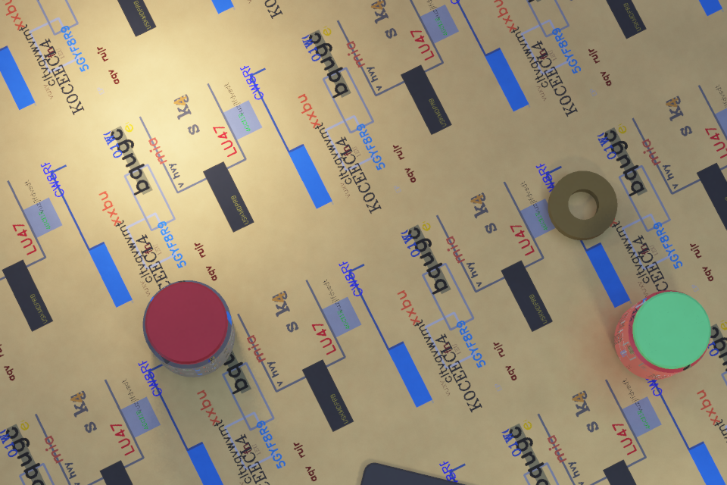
<question>The roll of tape width?</question>
<answer>I'd estimate 0.2 feet.</answer>
<question>For a two-finger grasp, how wide is the jar located at x=189, y=328?</question>
<answer>About 0.3 feet.</answer>
<question>Give the depth of the jar located at x=189, y=328 relative to the camera.</question>
<answer>Estimated at 7.2 feet.</answer>
<question>camera to the roll of tape distance pls</question>
<answer>7.7 feet or so.</answer>
